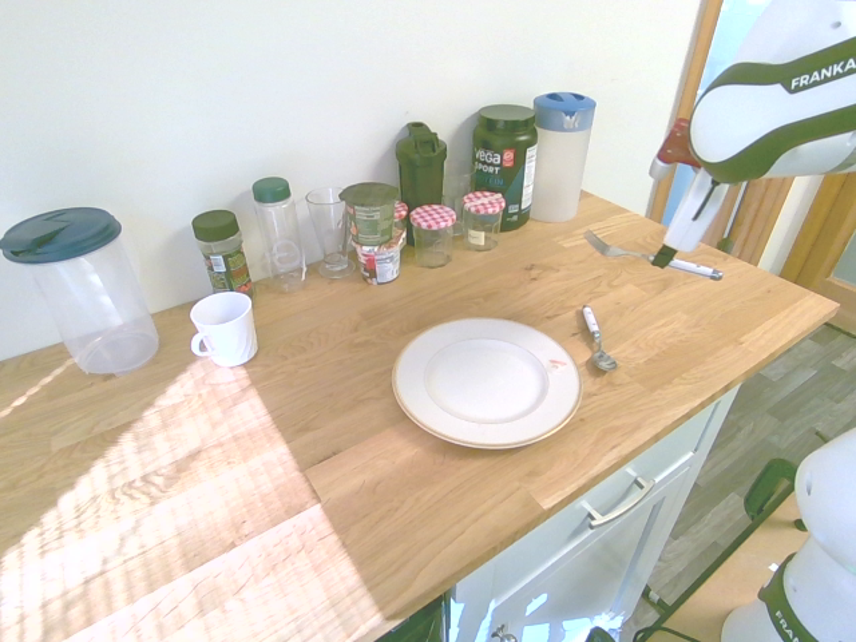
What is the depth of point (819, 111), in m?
0.382
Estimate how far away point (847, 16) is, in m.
0.451
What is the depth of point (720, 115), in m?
0.446
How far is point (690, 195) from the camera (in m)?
0.569
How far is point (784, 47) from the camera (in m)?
0.483
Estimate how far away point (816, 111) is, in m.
0.384
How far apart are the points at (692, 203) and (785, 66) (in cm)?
18.1
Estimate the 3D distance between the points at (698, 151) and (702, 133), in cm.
1.8
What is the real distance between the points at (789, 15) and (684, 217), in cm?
19.7
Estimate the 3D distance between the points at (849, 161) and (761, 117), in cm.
11.4
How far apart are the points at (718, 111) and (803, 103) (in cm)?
6.7
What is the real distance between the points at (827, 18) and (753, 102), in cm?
12.7
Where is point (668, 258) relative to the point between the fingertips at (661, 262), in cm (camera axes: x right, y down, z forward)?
-0.3, -0.3, -2.6
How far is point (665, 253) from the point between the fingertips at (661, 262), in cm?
3.3
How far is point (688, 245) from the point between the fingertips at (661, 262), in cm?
15.2
